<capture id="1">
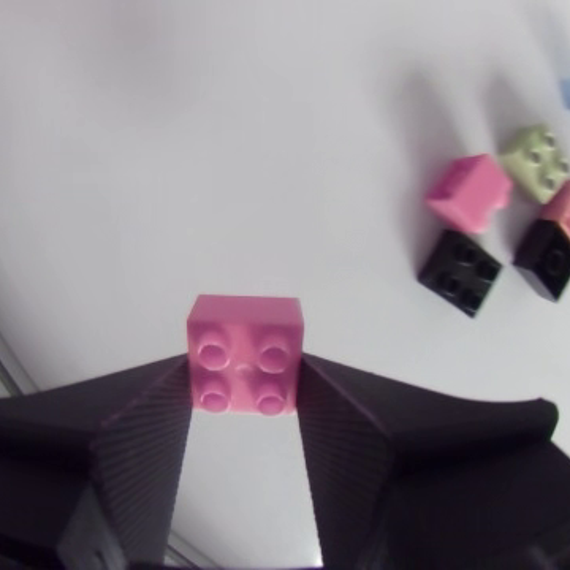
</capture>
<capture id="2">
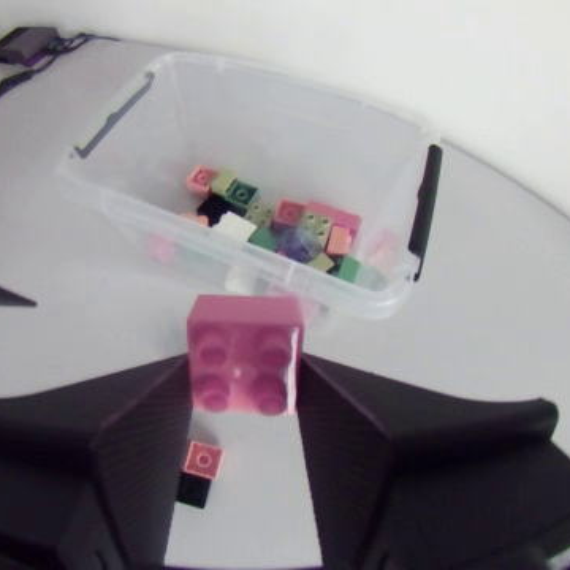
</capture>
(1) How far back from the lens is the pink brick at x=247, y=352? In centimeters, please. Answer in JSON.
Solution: {"value_cm": 9.4}
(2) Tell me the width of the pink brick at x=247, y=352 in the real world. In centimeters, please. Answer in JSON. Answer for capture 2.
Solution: {"value_cm": 3.0}
